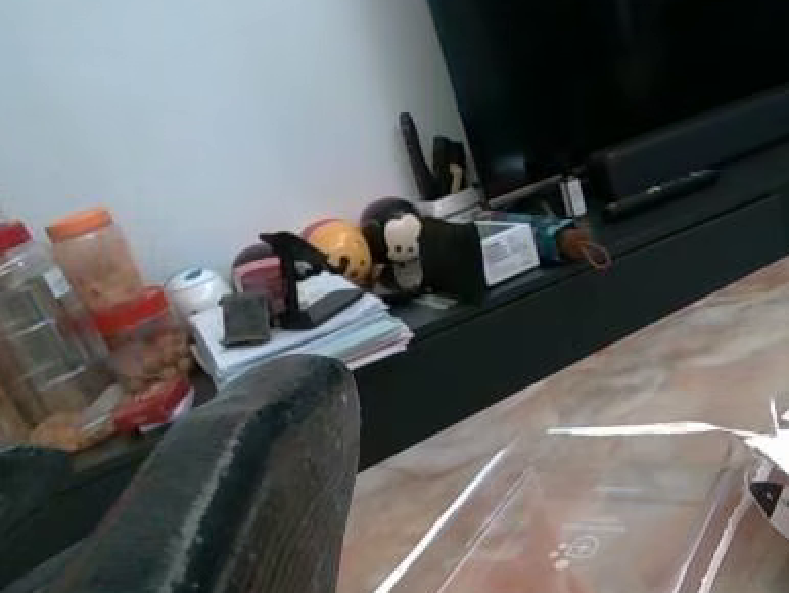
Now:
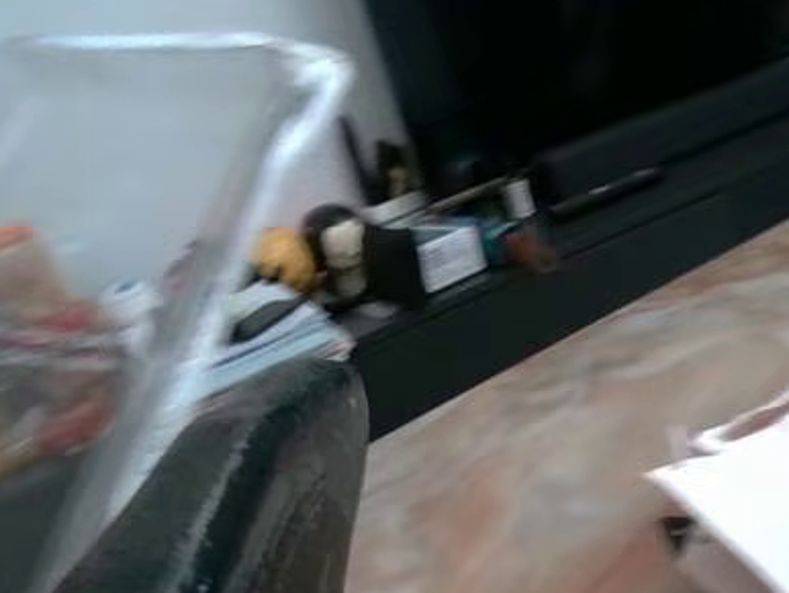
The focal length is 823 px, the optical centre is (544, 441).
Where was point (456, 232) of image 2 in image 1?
[515, 227]
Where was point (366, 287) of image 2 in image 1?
[424, 280]
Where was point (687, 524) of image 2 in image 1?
[777, 488]
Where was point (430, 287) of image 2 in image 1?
[490, 280]
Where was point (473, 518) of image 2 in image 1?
[567, 486]
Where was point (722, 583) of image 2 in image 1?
out of view
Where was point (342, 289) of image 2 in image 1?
[400, 281]
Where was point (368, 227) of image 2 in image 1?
[428, 221]
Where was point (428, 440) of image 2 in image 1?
[517, 417]
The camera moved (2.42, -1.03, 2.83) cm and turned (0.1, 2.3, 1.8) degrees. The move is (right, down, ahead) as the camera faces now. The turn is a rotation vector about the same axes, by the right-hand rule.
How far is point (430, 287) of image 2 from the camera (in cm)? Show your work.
In image 1: (490, 280)
Lens distortion: small
Without the rotation = (490, 280) rotated by (-0.1, -2.3, -1.8) degrees = (452, 283)
Parallax in x = 452 - 430 = 22 px
Pixels from centre = 452 - 544 = -92 px
Depth = (focal length * move right - pixels from centre * move ahead) / parallax = (823 * 2.42 - (-92) * 2.83) / 22 = (1991.66 - (-260.36)) / 22 = 2252.02 / 22 = 102.4 cm
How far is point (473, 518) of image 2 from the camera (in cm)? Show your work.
In image 1: (567, 486)
Lens distortion: small
Without the rotation = (567, 486) rotated by (-0.1, -2.3, -1.8) degrees = (535, 487)
Parallax in x = 535 - 473 = 62 px
Pixels from centre = 535 - 544 = -9 px
Depth = (focal length * move right - pixels from centre * move ahead) / parallax = (823 * 2.42 - (-9) * 2.83) / 62 = (1991.66 - (-25.47)) / 62 = 2017.13 / 62 = 32.5 cm
